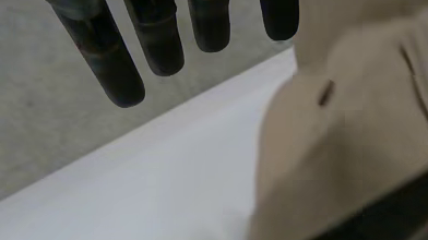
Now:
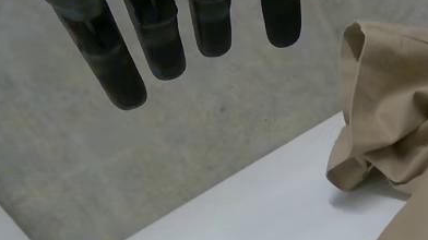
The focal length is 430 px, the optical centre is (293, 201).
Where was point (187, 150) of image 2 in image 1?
out of view
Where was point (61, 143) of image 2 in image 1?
out of view
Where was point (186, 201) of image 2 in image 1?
out of view
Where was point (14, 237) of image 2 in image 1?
out of view
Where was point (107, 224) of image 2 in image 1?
out of view
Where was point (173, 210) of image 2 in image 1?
out of view
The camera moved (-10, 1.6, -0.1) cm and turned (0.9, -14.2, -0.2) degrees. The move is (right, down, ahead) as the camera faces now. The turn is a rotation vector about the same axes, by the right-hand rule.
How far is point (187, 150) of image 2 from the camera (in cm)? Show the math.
Match in image 1: out of view, so can't triangulate
Depth by eye: about 68.1 cm
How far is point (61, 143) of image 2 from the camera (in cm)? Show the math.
Match in image 1: out of view, so can't triangulate
Depth by eye: about 63.4 cm
